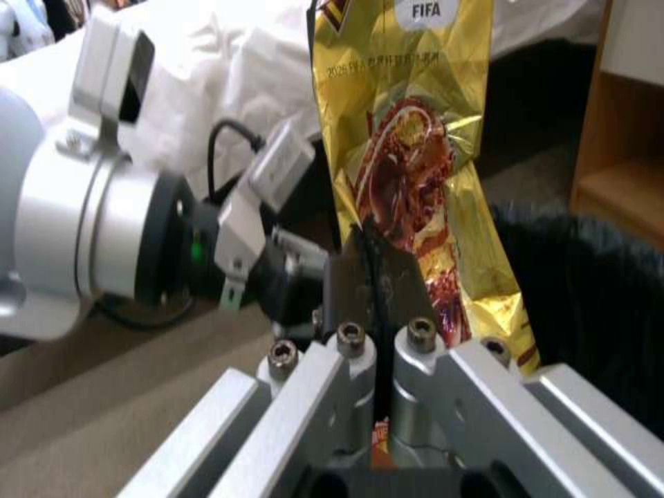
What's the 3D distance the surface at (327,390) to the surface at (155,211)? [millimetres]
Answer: Roughly 169 millimetres.
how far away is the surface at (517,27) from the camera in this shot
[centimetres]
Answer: Looks like 63.3 centimetres.
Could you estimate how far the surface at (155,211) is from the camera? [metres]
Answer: About 0.200 metres from the camera.
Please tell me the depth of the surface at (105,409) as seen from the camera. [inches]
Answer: Its depth is about 32.8 inches.
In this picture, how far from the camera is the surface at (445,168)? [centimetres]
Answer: It's roughly 13.4 centimetres from the lens.
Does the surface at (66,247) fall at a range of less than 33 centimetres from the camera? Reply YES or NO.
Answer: YES
